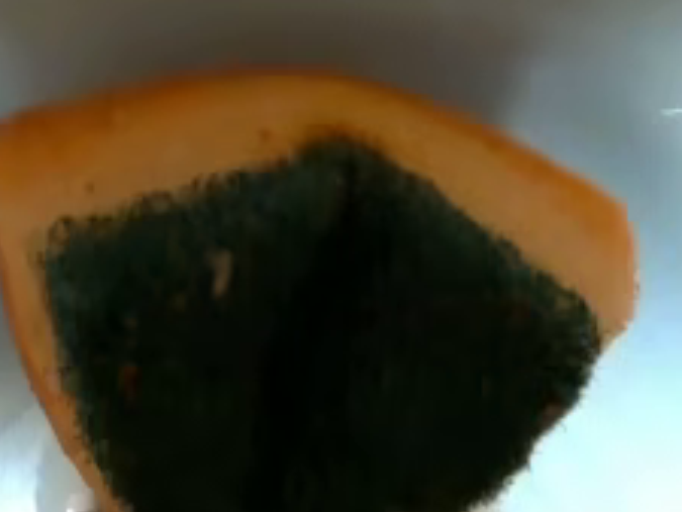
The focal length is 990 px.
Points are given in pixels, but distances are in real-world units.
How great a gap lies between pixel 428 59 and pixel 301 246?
0.129ft

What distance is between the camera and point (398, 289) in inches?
2.85

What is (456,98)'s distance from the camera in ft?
0.349

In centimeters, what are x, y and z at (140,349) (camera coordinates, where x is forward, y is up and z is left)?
(7.3, -0.7, 1.5)

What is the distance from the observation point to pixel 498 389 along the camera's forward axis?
7.6cm

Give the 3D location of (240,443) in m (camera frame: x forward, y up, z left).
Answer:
(0.075, -0.014, 0.008)

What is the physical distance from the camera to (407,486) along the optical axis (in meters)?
0.078

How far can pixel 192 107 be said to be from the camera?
85 mm

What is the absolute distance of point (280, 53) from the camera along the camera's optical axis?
3.87 inches

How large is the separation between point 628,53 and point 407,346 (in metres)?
0.051

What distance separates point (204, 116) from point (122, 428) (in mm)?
28

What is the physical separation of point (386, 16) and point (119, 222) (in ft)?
0.127

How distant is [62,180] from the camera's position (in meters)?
0.081

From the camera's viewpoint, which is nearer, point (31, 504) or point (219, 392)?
point (219, 392)

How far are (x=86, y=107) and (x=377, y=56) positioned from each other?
0.100 ft

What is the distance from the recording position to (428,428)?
0.076 meters

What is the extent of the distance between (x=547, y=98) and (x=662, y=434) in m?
0.045

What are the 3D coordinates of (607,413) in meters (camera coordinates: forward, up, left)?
(0.121, -0.018, -0.031)

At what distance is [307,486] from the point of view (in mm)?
77
